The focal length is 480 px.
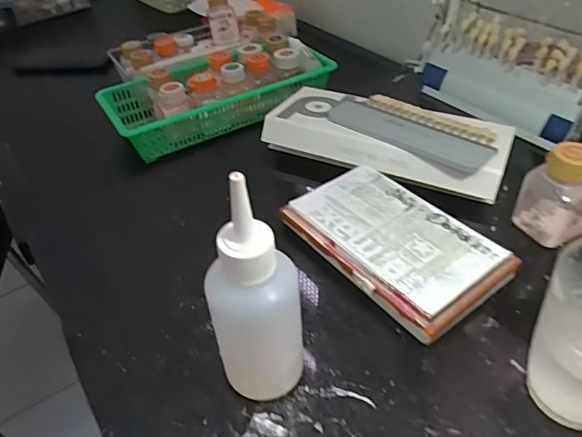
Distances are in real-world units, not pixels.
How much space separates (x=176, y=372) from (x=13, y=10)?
925 millimetres

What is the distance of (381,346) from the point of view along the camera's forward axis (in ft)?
0.998

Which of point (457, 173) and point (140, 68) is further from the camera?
point (140, 68)

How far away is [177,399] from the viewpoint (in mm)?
287

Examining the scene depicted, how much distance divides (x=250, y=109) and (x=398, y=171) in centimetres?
27.9

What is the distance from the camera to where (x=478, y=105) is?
1.669 ft

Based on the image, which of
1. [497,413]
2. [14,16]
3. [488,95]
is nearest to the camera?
[497,413]

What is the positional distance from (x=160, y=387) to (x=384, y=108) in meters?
0.317

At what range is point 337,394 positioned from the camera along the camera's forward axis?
0.282 meters

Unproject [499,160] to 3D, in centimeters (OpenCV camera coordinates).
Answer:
(16.9, -4.7, 38.9)

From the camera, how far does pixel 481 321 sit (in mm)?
316

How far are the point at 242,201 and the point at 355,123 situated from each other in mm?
254

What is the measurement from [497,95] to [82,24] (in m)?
0.879

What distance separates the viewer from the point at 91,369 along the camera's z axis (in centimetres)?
30.2

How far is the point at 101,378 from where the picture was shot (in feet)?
0.962

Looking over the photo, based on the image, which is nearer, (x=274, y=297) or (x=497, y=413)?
(x=274, y=297)

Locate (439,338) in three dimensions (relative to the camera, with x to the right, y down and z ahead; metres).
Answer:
(0.095, 0.076, 0.305)

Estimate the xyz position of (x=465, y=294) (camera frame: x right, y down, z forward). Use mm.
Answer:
(113, 49, 310)

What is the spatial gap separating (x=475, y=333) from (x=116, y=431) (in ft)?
0.740

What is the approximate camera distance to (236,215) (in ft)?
0.677

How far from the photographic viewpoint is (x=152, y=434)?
0.272 m

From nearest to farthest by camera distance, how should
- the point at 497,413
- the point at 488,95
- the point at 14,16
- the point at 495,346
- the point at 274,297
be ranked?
the point at 274,297 < the point at 497,413 < the point at 495,346 < the point at 488,95 < the point at 14,16

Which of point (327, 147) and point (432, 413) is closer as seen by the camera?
point (432, 413)
